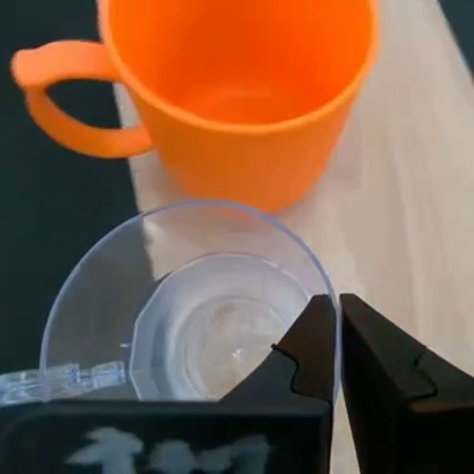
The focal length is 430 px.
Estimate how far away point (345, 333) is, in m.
0.087
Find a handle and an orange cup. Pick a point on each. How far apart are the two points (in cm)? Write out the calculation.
Handle: at (63, 59), depth ≈ 13.7 cm
Orange cup: at (242, 138), depth ≈ 12.8 cm
Difference in the image plane ≈ 6.6 cm
Depth difference = 13.7 - 12.8 = 0.9 cm
Distance = √(difference in the image plane² + depth difference²) = √(6.6² + 0.9²) = 6.7 cm
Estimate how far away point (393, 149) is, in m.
0.240
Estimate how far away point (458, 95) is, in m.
0.256
